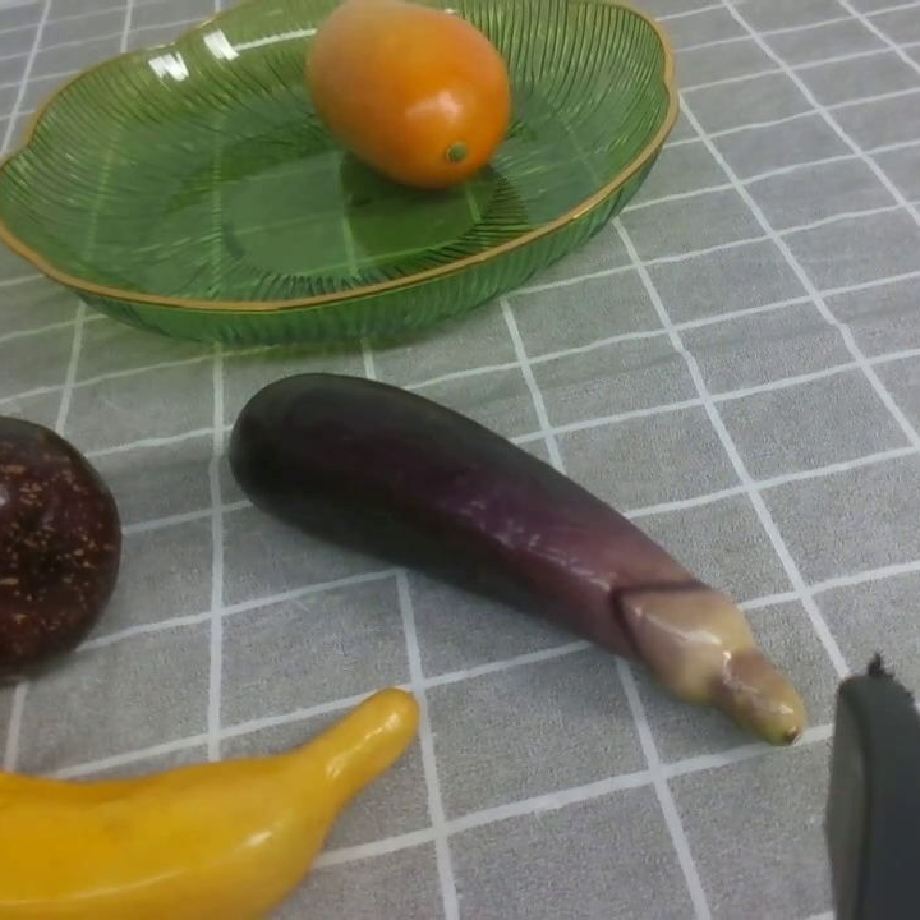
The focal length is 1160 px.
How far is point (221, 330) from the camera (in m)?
0.36
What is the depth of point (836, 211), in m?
0.40
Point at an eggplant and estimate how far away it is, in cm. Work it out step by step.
Pixel: (366, 464)
Edge pixels: (506, 605), (564, 477)
Span in the image = √((564 - 506)² + (605 - 477)²) = 141 px
Actual span ≈ 3.3 cm
Depth = focal length × actual span / span in the image = 1160 × 3.3 / 141 = 27.1 cm
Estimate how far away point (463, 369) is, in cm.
36.2
